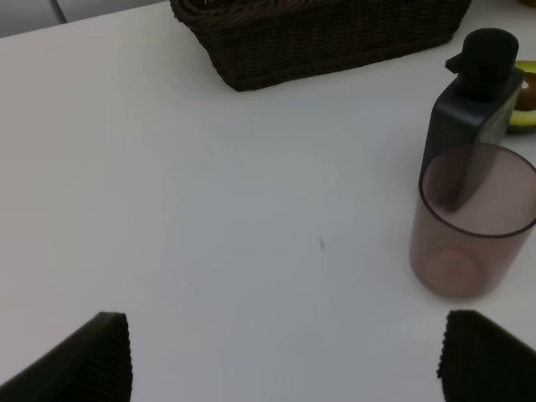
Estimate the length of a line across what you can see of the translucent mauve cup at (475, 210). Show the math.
Actual size ≈ 10.6 cm
Opposite edges: (464, 298), (485, 144)
Apparent size = √((485 - 464)² + (298 - 144)²) = 155 px
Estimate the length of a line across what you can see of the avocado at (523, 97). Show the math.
Actual size ≈ 5.9 cm
Opposite edges: (523, 61), (523, 131)
Apparent size = 131 - 61 = 70 px
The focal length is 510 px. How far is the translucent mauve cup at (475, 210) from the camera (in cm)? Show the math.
Depth = focal length · actual size / apparent size = 510 · 10.6 / 155 = 34.9 cm
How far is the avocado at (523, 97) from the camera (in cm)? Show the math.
Depth = focal length · actual size / apparent size = 510 · 5.9 / 70 = 43.0 cm
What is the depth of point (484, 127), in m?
0.340
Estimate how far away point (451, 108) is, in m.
0.344
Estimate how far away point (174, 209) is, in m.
0.426
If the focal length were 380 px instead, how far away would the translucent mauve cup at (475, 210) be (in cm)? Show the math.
Depth = focal length · actual size / apparent size = 380 · 10.6 / 155 = 26.0 cm
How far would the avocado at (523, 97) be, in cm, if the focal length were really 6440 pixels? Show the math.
Depth = focal length · actual size / apparent size = 6440 · 5.9 / 70 = 542.8 cm
